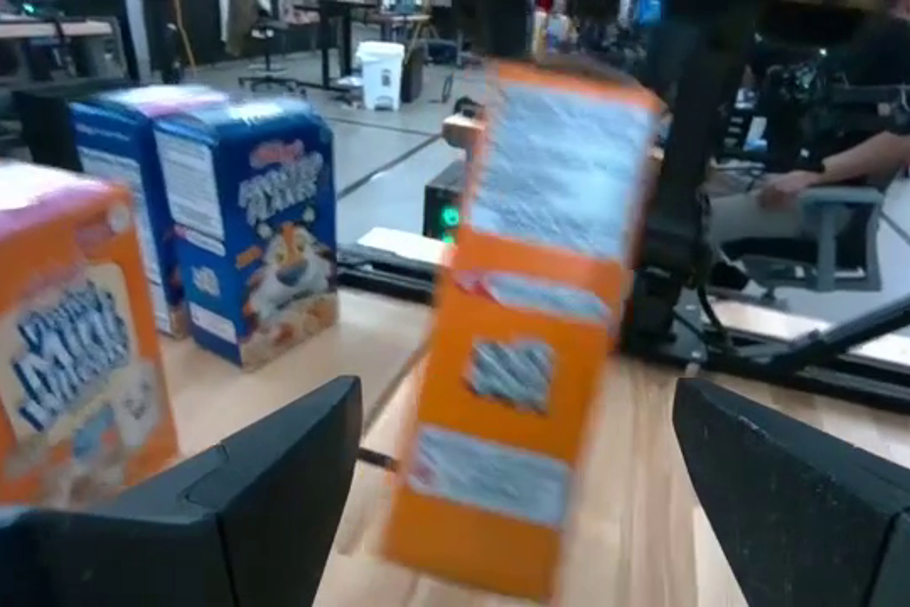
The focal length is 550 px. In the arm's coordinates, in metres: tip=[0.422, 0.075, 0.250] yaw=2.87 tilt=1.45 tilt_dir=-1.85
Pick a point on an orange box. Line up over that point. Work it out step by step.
Orange box: at (533, 285)
Going straight down, the gripper lands at: (513, 485)
Gap right in the image ≈ 0.002 m
Gap up in the image ≈ 0.022 m
Image right, in the arm's axes = (cos(yaw), sin(yaw)) = (cos(2.87), sin(2.87)) = (-0.963, 0.268)
Image up, in the arm's axes = (-sin(yaw), cos(yaw)) = (-0.268, -0.963)
Move = gap right × image right + gap up × image up = 0.002 × (-0.963, 0.268) + 0.022 × (-0.268, -0.963) = (-0.008, -0.021) m
Goal = tip + move = (0.422, 0.075) + (-0.008, -0.021) = (0.414, 0.054) m
Distance to move = √((-0.008)² + (-0.021)²) = 0.022 m
Lined up before the move (within 0.02 m)? 0.022 ≥ 0.02, so no
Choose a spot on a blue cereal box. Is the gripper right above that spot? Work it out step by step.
Blue cereal box: at (118, 115)
Going straight down, the gripper lands at: (513, 485)
Gap right in the image ≈ -0.177 m
Gap up in the image ≈ 0.171 m
Image right, in the arm's axes = (cos(yaw), sin(yaw)) = (cos(2.87), sin(2.87)) = (-0.963, 0.268)
Image up, in the arm's axes = (-sin(yaw), cos(yaw)) = (-0.268, -0.963)
Move = gap right × image right + gap up × image up = -0.177 × (-0.963, 0.268) + 0.171 × (-0.268, -0.963) = (0.125, -0.212) m
Goal = tip + move = (0.422, 0.075) + (0.125, -0.212) = (0.547, -0.137) m
Distance to move = √(0.125² + (-0.212)²) = 0.246 m
Lined up (within 0.02 m)? 0.246 ≥ 0.02, so no
